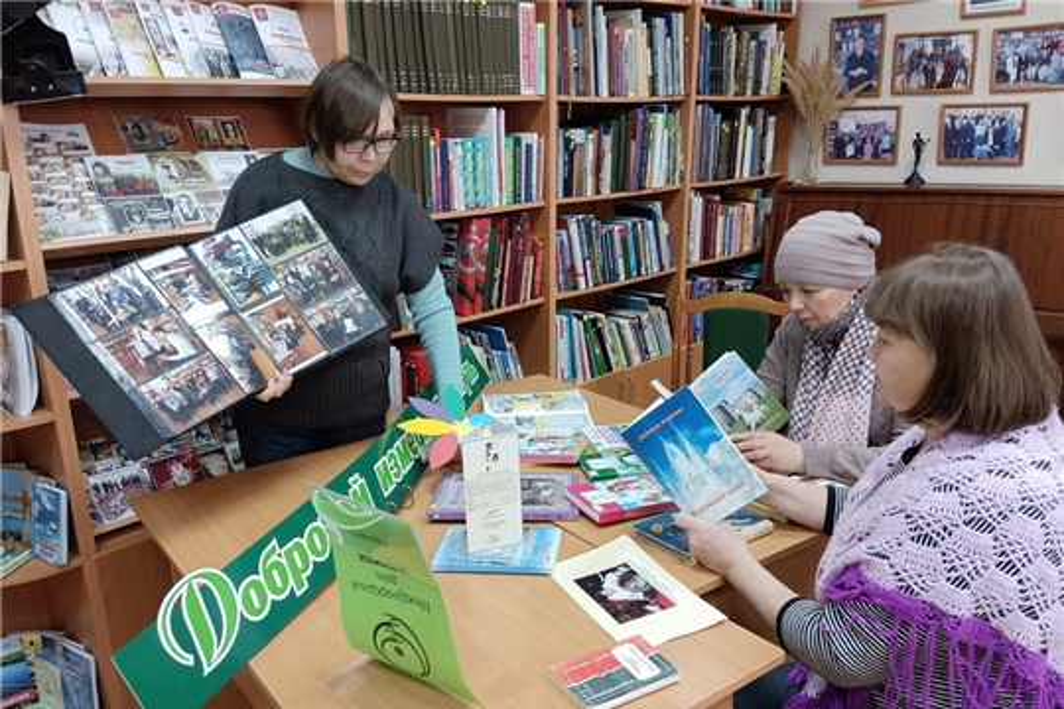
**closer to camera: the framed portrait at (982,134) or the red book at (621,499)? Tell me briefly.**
Looks like the red book.

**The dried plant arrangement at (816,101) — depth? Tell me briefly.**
I'd estimate 3.99 metres.

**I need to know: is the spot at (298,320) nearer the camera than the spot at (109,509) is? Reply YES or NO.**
YES

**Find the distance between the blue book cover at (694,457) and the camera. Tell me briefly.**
1.67 metres from the camera.

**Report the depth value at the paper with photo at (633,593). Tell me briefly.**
It's about 1.57 metres away.

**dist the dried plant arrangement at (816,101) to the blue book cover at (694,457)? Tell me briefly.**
approx 2.71 metres

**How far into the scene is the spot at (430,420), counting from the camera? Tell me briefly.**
I'd estimate 1.71 metres.

